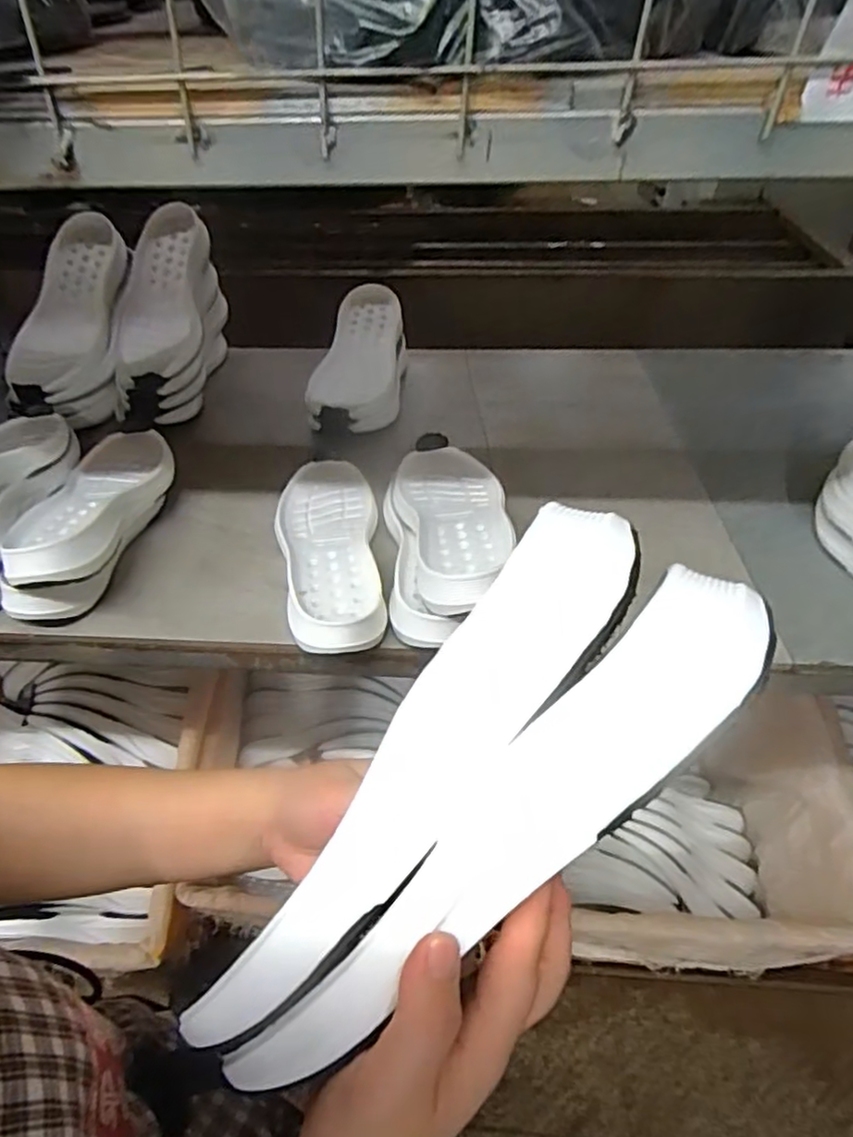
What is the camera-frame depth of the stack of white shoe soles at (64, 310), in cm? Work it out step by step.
Opposite edges: (94, 210), (75, 429)
Physical span parallel to the image plane ≈ 29.1 cm
Span in pixels = √((94 - 75)² + (429 - 210)²) = 220 px
Focal length ≈ 670 px
Depth = focal length × physical span / span in pixels = 670 × 29.1 / 220 = 88.6 cm
